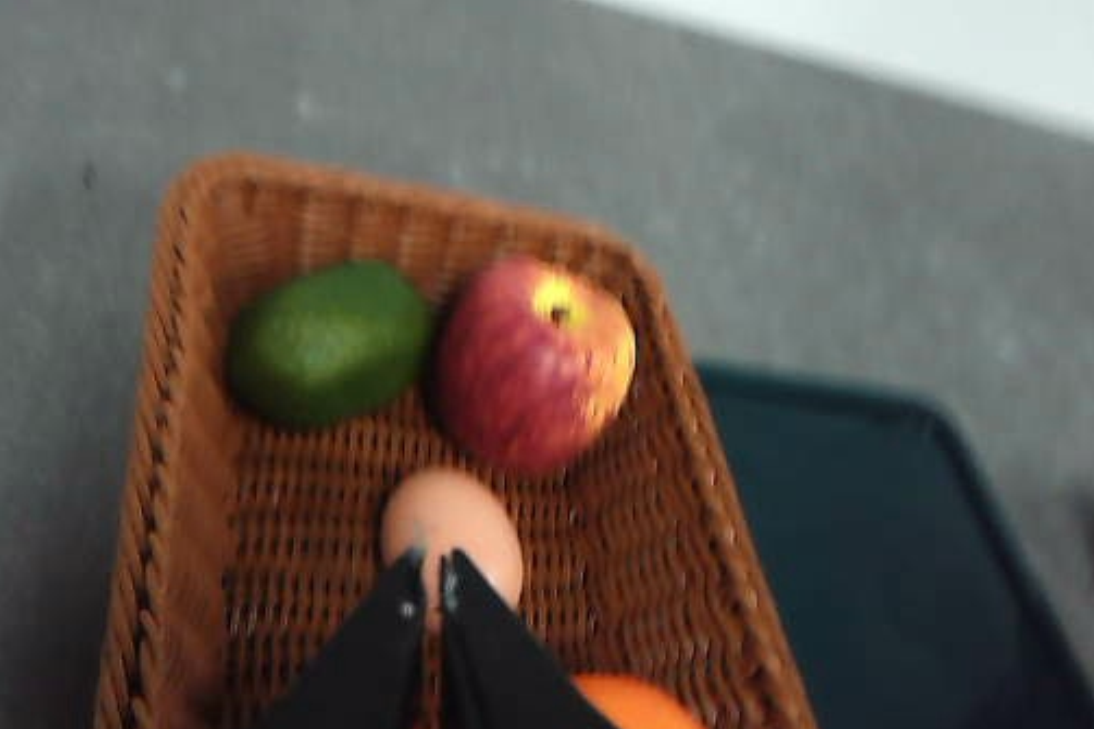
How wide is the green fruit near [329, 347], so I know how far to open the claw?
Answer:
~0.050m
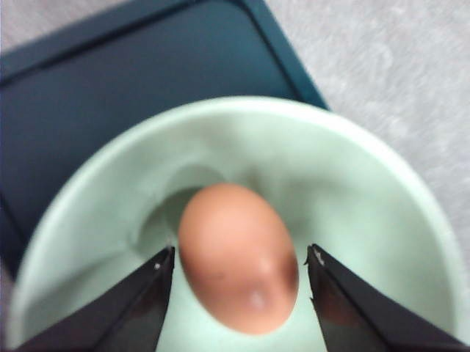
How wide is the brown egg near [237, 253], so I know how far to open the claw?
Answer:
~0.039m
